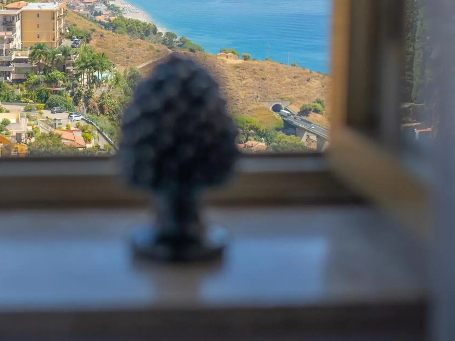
In the real world, how long is the dark ceramic pinecone ornament at (x=177, y=156)? [feet]

0.8 feet

How wide is the dark ceramic pinecone ornament at (x=177, y=156), so I know how far to open the claw? [feet]

0.5 feet

